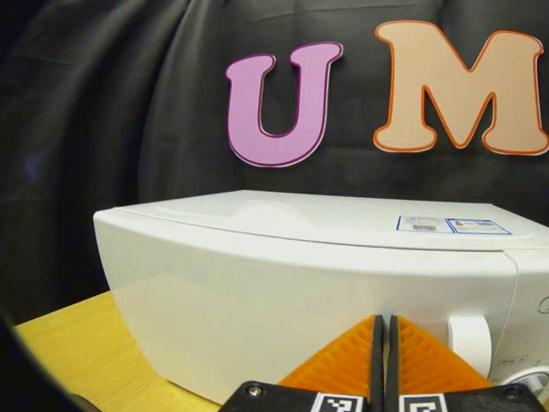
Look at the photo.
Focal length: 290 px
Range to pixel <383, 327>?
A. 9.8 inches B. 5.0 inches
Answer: B. 5.0 inches
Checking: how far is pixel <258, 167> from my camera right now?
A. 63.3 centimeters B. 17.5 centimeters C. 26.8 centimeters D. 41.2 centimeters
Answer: A. 63.3 centimeters
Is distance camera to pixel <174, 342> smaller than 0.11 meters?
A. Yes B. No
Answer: B. No
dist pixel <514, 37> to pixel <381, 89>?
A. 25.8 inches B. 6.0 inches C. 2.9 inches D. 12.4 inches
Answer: D. 12.4 inches
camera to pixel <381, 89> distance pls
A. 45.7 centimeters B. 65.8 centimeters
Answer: A. 45.7 centimeters
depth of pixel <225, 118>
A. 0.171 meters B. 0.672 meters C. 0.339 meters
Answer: B. 0.672 meters
